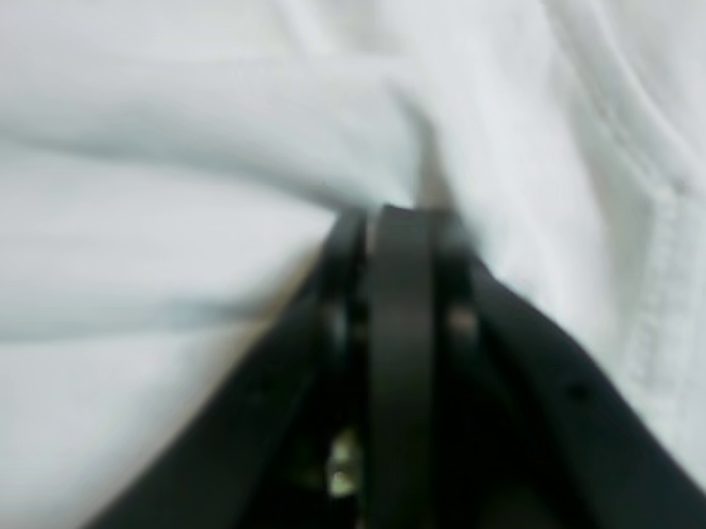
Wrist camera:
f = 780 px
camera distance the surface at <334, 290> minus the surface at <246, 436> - 20 millimeters.
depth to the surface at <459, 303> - 94 millimeters.
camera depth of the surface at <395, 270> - 95 millimeters.
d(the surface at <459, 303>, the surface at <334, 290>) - 15 millimeters.
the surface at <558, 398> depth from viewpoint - 79 millimeters.
